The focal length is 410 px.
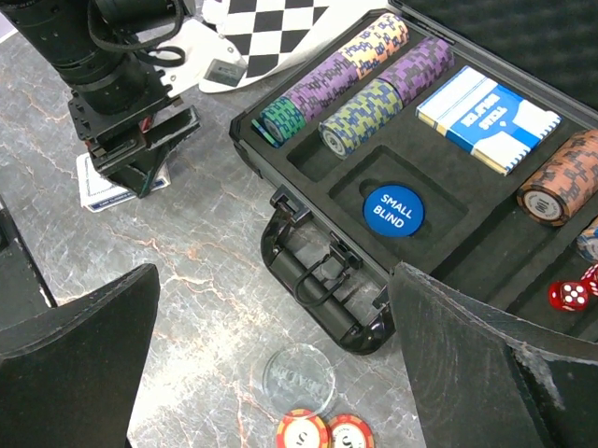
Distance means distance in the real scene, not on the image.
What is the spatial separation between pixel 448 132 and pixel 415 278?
0.813 feet

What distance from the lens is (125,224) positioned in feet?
1.35

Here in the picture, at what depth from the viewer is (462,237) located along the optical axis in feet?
1.01

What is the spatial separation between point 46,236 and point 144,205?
0.11m

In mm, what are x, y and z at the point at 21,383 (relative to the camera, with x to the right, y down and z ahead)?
(-48, 28, 67)

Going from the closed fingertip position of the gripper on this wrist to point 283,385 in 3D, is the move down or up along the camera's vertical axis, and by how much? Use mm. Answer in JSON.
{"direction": "down", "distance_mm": 114}

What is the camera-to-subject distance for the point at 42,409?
73 mm

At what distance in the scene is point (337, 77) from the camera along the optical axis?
14.49 inches

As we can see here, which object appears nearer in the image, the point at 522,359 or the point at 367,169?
the point at 522,359

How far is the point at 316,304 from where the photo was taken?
1.072ft

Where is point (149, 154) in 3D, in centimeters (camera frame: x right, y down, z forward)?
(-13.8, -6.4, 36.3)

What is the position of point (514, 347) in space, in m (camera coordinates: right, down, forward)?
(0.039, 0.023, 0.075)

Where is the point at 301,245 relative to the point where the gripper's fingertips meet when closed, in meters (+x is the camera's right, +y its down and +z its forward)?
(0.011, 0.003, 0.228)

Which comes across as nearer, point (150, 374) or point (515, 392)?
point (515, 392)

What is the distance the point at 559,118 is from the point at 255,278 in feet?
0.93

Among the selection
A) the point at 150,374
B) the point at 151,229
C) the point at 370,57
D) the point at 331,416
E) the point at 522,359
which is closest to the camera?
the point at 522,359

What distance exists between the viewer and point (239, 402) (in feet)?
1.08

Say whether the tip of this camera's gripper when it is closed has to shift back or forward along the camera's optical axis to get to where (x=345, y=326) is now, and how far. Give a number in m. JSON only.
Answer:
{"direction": "forward", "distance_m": 0.173}

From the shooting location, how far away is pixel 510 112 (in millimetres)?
336

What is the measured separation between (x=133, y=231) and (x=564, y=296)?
14.81 inches

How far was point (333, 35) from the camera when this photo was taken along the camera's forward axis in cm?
43.3

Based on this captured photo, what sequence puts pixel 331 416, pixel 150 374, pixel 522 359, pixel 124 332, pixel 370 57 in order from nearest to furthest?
pixel 522 359 < pixel 124 332 < pixel 331 416 < pixel 150 374 < pixel 370 57

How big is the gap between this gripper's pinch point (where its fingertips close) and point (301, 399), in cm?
21.0

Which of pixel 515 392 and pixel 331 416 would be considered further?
pixel 331 416

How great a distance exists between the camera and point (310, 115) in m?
0.37

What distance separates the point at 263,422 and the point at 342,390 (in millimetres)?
69

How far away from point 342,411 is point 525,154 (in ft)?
0.80
